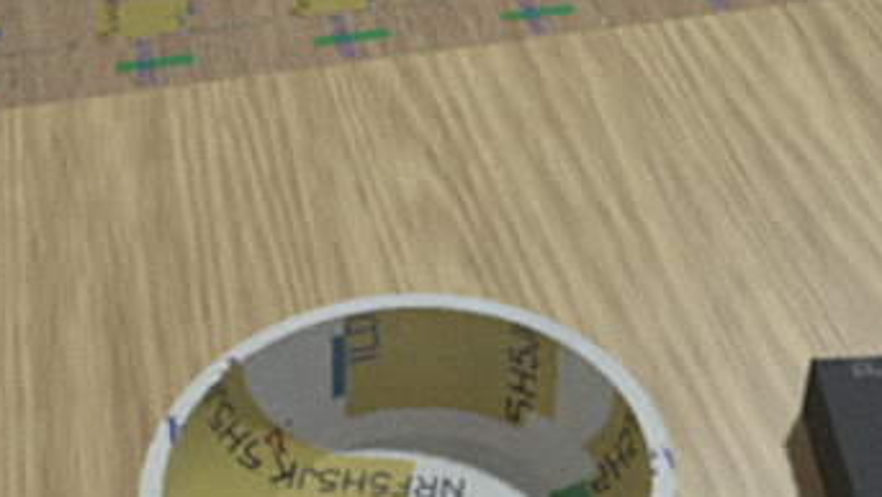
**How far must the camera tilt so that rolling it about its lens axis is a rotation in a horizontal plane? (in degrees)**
51

